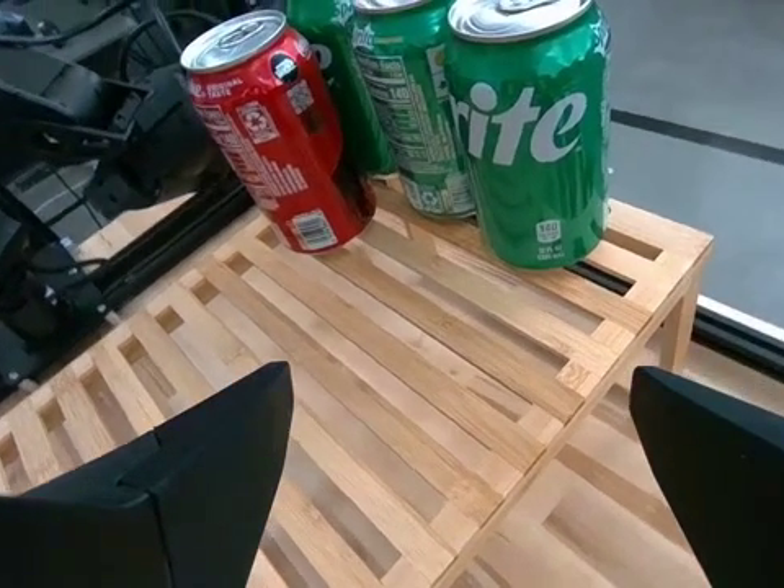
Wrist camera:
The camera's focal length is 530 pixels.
Question: If the red can at pixel x=263, y=106 were shoved to the left across the picture, would it head toward the middle or the edge?
Answer: the edge

Question: In normalised coordinates running from -1 at the right edge to +1 at the left edge, is the red can at pixel x=263, y=106's horizontal coordinate positive or negative?
Answer: positive

